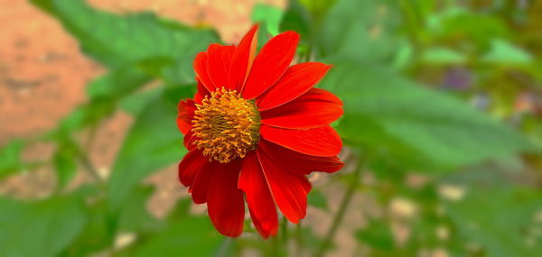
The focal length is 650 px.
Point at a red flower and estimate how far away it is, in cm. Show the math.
Pixel: (256, 133)
Edge pixels: (238, 234), (269, 40)
Apparent size = √((269 - 238)² + (234 - 40)²) = 196 px
True size ≈ 6.8 cm
Depth = focal length · true size / apparent size = 650 · 6.8 / 196 = 22.6 cm
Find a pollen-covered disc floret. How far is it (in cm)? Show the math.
Pixel: (226, 125)
Edge pixels: (224, 162), (228, 89)
Apparent size = √((228 - 224)² + (162 - 89)²) = 73 px
True size ≈ 2.6 cm
Depth = focal length · true size / apparent size = 650 · 2.6 / 73 = 23.2 cm
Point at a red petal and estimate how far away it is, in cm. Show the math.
Pixel: (258, 197)
Edge pixels: (247, 154), (268, 236)
Apparent size = √((268 - 247)² + (236 - 154)²) = 85 px
True size ≈ 2.8 cm
Depth = focal length · true size / apparent size = 650 · 2.8 / 85 = 21.4 cm
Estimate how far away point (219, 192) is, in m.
0.221
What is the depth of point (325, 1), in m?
0.334
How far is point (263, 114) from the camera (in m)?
0.229
